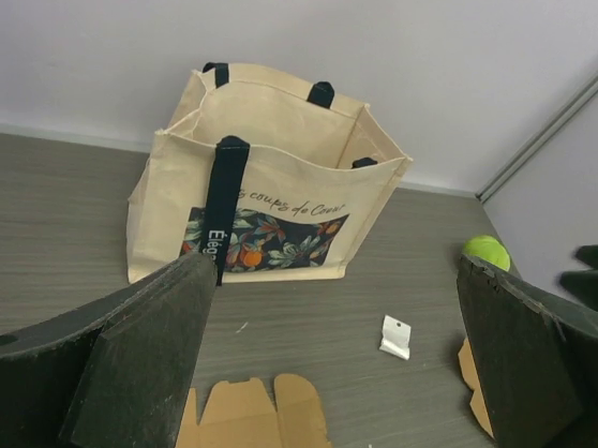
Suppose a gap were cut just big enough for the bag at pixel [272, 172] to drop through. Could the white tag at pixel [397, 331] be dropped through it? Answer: yes
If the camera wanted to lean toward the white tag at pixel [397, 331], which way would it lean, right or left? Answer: right
